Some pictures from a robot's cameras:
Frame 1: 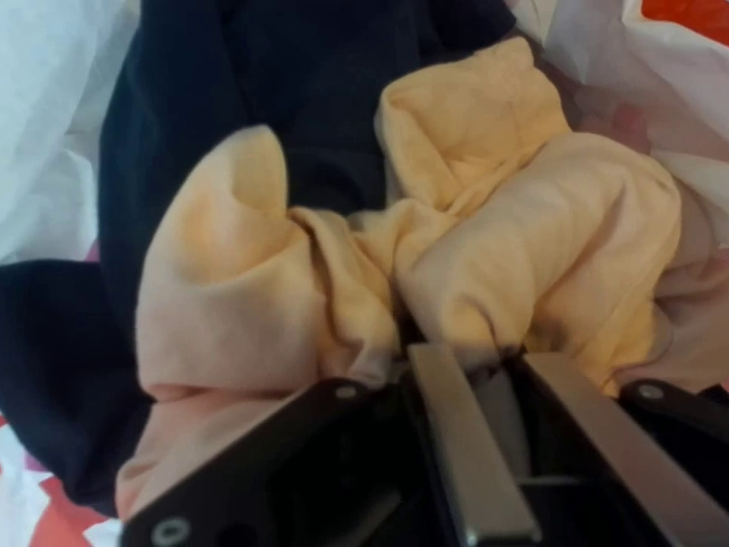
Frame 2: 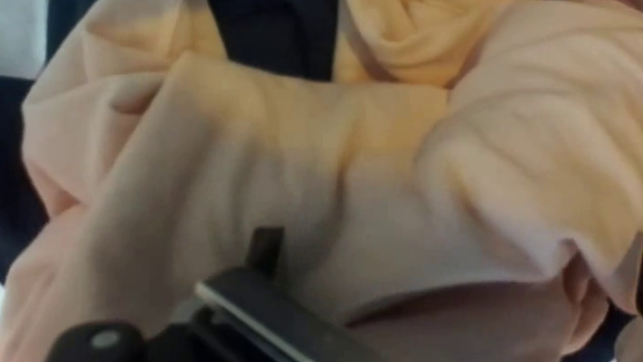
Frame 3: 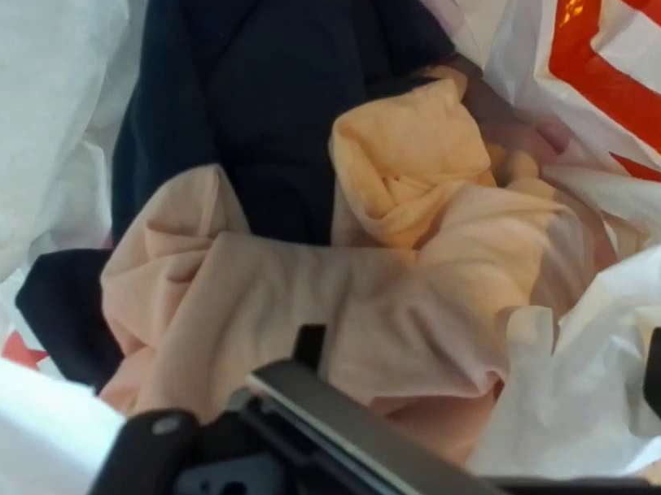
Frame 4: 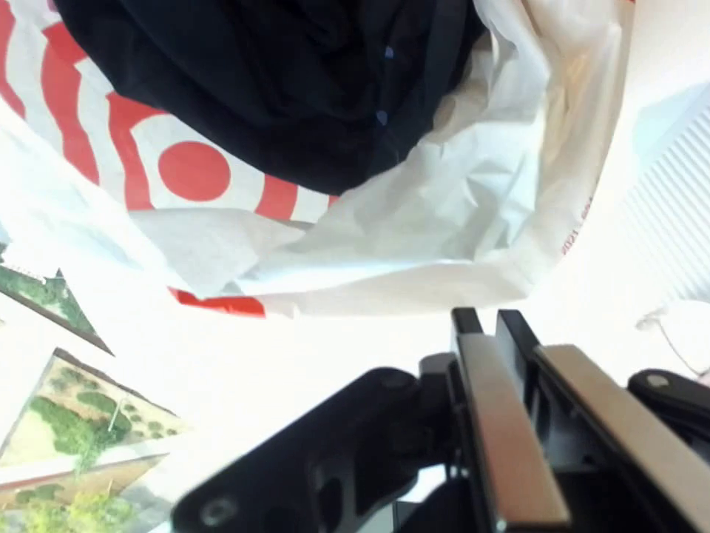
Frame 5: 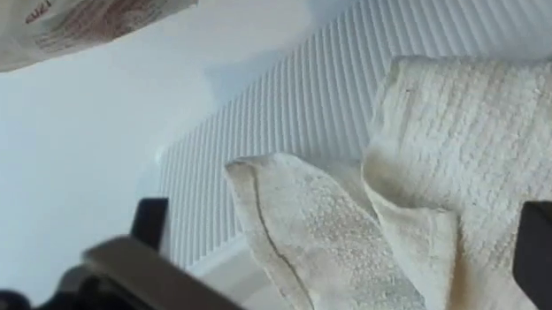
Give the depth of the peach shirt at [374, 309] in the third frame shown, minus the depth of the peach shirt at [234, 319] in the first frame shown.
8.5cm
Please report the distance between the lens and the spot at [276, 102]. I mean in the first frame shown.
~16.5cm
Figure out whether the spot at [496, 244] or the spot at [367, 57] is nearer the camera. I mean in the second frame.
the spot at [496, 244]
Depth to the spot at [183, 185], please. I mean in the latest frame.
~48.1cm
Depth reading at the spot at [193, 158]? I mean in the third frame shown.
~22.6cm
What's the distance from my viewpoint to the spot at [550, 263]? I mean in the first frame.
~14.1cm
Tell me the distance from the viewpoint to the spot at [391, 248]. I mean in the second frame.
~15.9cm
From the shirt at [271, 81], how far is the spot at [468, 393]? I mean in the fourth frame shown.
~27.3cm
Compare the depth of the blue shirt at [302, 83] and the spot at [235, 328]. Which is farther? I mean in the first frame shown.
the blue shirt at [302, 83]
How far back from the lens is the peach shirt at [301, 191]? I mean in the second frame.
~16.3cm
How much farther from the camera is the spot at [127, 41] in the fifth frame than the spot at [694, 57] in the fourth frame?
9.7cm
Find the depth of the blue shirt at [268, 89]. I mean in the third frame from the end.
~23.5cm
